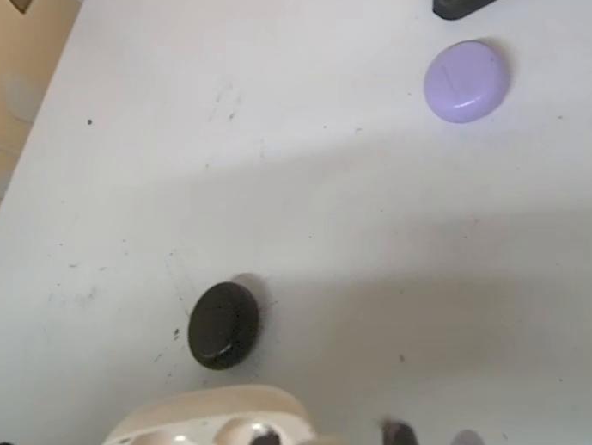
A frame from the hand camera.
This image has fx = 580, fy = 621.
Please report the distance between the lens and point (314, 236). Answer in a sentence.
The scene depth at point (314, 236) is 372 millimeters.

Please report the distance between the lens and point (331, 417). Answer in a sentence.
The scene depth at point (331, 417) is 324 millimeters.

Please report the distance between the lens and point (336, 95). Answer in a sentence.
The scene depth at point (336, 95) is 406 millimeters.

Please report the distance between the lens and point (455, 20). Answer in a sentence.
The scene depth at point (455, 20) is 367 millimeters.

